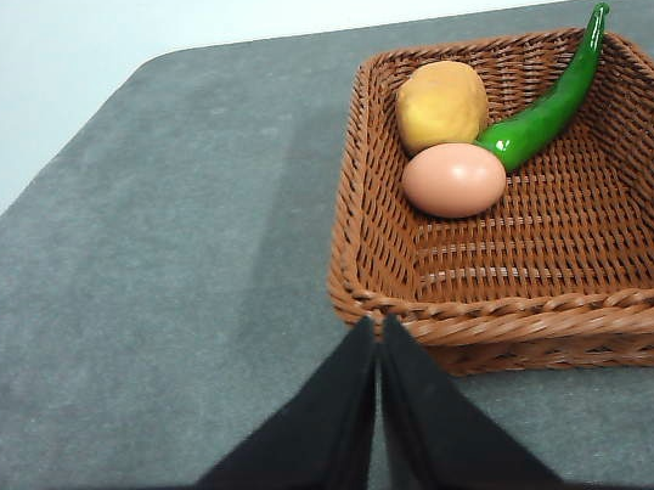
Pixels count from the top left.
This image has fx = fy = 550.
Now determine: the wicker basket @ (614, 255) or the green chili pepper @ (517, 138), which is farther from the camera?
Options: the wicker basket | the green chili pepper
the green chili pepper
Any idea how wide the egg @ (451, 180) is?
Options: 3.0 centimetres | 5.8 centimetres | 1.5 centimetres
5.8 centimetres
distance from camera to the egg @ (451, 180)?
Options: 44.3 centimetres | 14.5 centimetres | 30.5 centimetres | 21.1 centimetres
30.5 centimetres
